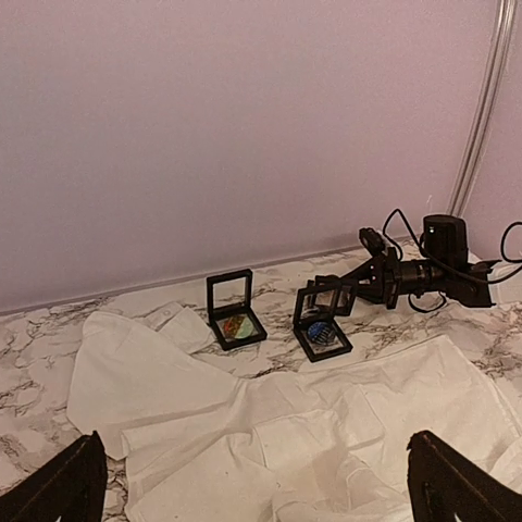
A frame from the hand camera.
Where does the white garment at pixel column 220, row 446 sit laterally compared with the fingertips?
36 mm to the left
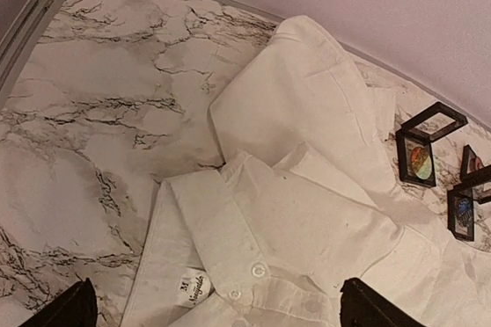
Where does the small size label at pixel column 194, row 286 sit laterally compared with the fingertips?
18 mm to the left
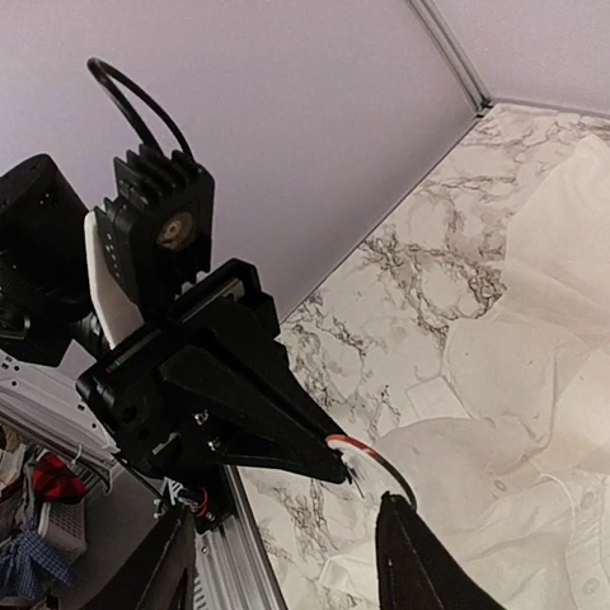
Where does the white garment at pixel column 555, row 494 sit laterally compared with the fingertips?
174 mm to the right
